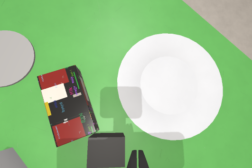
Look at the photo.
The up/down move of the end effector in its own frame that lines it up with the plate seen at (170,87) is 10 mm up.
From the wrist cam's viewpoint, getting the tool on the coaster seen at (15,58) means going up.
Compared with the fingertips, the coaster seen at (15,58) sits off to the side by 203 mm to the left.
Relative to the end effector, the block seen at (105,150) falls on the left.
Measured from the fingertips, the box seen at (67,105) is 153 mm away.
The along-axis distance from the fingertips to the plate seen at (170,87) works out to 180 mm.
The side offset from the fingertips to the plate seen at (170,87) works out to 61 mm to the right.
